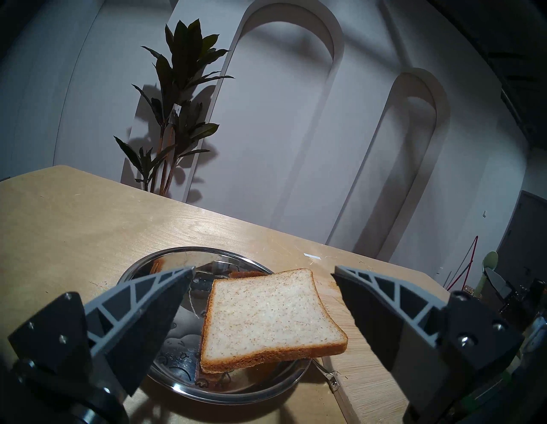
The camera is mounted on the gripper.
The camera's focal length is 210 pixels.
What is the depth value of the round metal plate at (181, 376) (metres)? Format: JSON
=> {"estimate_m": 0.148}
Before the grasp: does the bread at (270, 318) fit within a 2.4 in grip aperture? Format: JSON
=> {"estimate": false}
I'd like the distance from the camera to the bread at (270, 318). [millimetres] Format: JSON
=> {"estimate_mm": 203}
